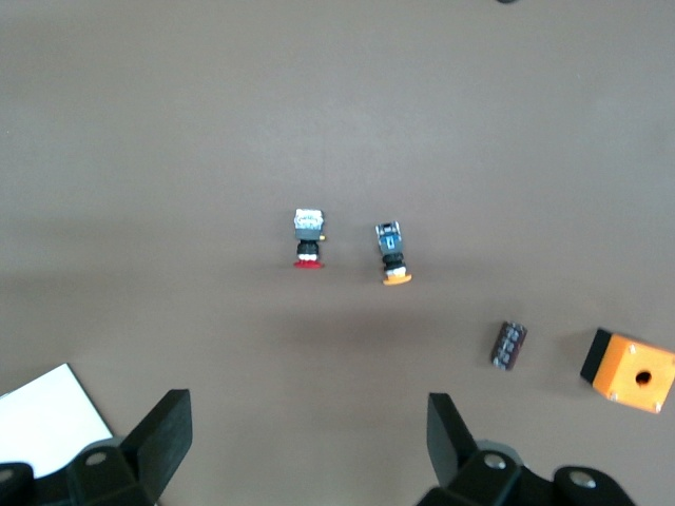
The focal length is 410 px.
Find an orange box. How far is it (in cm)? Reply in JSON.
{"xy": [630, 369], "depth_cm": 51.9}
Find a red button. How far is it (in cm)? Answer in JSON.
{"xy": [308, 238], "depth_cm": 54.3}
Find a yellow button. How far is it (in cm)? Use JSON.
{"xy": [392, 254], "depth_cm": 53.8}
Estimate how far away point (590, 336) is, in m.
0.576
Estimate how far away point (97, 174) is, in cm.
56.0
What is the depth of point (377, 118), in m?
0.540
